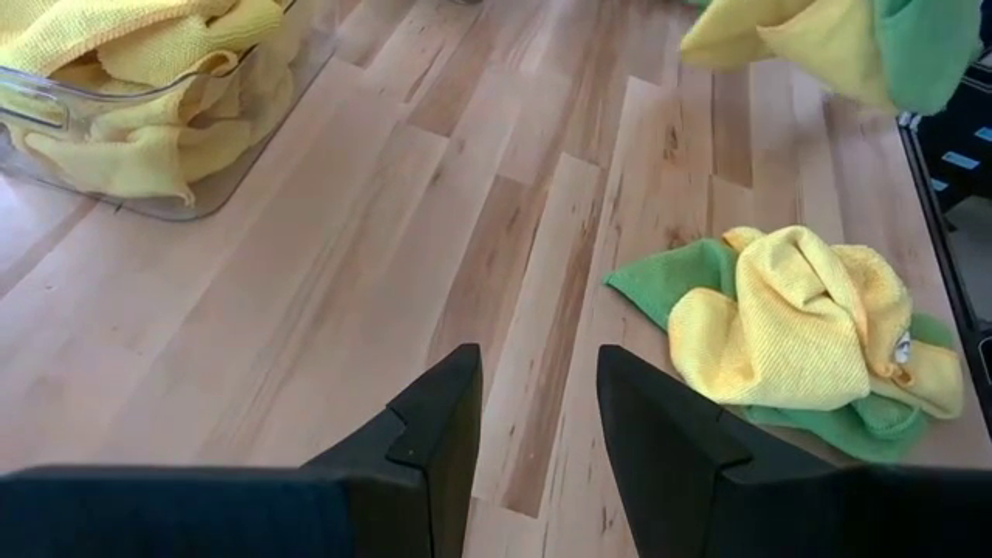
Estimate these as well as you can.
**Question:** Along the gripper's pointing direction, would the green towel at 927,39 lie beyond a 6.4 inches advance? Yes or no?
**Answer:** Yes

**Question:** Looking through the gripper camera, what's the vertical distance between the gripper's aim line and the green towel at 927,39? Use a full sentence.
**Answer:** According to the wrist camera, the green towel at 927,39 sits relative to the claw's center line at 3.8 inches up.

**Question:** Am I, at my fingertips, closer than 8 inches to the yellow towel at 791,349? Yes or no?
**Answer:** No

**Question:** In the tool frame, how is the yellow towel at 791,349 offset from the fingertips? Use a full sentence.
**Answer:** Move the gripper 6.3 inches to the right, 3.2 inches down and 6.6 inches forward.

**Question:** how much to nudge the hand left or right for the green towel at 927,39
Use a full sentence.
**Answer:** The TCP must translate sideways to align with the green towel at 927,39, by 11.1 inches to the right.

